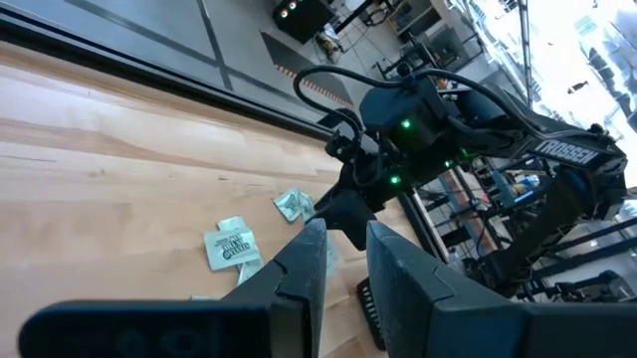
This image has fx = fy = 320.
What's the spatial distance between the surface at (48, 309) and the surface at (134, 285)? Use cm. Number only.
23.1
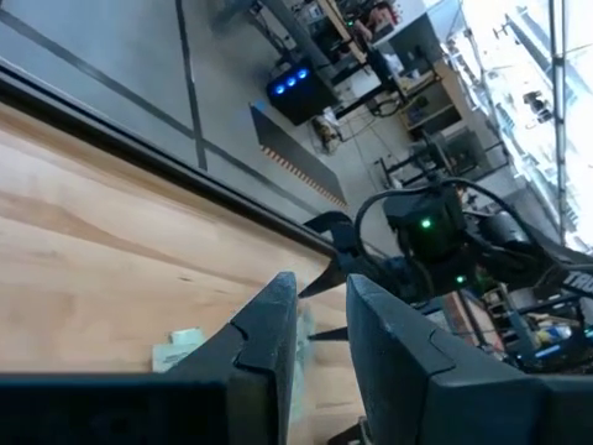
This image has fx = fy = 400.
What's the spatial distance between the surface at (173, 345) and the surface at (268, 403)? Use cm. Number only.
27.9
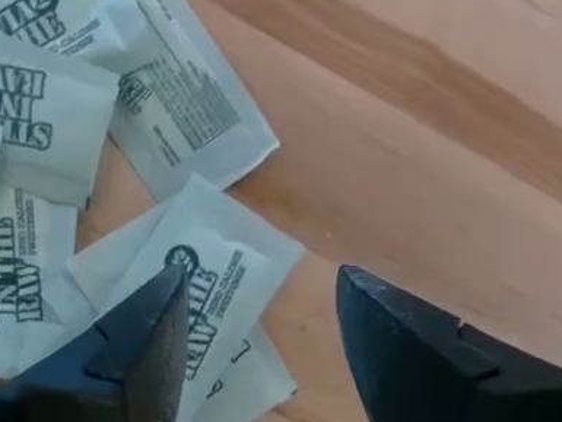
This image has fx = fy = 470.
What's the spatial distance between the surface at (537, 186) and the surface at (177, 31)? Use cm. Number only.
10.4
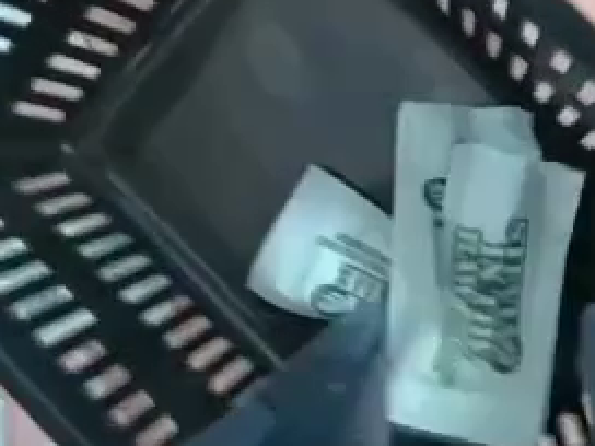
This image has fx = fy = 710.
What's the spatial distance between the surface at (110, 9) and the surface at (156, 324)? Use cm. Number only.
7.0
